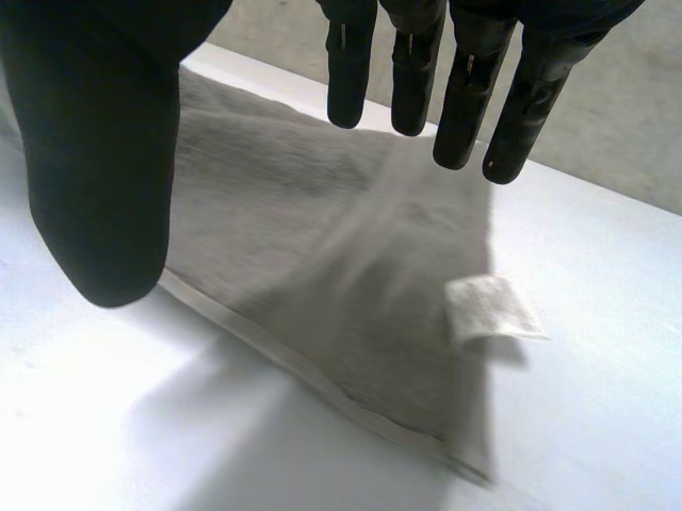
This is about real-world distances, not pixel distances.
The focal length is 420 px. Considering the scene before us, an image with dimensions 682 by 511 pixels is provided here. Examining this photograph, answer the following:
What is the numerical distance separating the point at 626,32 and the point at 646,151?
5.84 inches

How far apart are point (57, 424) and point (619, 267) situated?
0.475m

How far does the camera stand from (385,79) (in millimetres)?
659

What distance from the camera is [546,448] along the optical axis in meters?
0.256

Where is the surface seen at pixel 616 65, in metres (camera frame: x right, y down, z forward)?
(0.347, -0.232, 0.516)

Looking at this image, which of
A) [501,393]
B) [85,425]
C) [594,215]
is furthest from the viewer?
[594,215]

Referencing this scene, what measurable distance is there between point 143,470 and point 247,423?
5.7 cm

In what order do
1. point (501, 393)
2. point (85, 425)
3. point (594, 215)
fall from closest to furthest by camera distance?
1. point (85, 425)
2. point (501, 393)
3. point (594, 215)

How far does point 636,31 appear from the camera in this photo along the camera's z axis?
1.627 ft

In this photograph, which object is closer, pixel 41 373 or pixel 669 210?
pixel 41 373

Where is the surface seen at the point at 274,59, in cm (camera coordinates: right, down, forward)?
(-11.0, -33.9, 73.4)

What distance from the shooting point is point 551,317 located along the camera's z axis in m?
0.342

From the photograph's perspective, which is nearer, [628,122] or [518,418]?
[518,418]

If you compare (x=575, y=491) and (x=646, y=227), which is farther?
(x=646, y=227)

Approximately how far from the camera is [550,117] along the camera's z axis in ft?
1.872

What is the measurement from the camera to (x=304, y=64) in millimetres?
713

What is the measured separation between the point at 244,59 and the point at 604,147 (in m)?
0.588

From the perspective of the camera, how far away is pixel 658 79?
0.503m

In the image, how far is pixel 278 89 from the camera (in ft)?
2.095

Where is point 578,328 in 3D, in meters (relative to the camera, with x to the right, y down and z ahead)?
(0.195, 0.062, 0.338)

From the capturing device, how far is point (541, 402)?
0.920 ft

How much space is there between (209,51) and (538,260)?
649 mm

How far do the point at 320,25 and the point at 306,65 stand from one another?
6.7 cm
